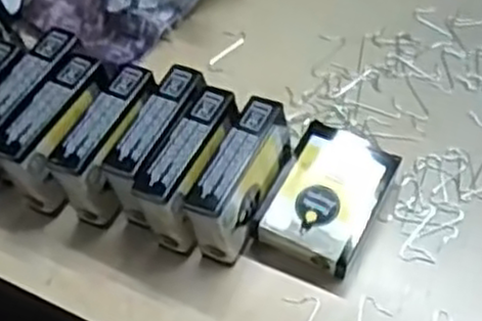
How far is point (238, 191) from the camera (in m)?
0.38
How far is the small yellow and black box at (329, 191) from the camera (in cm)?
41.0
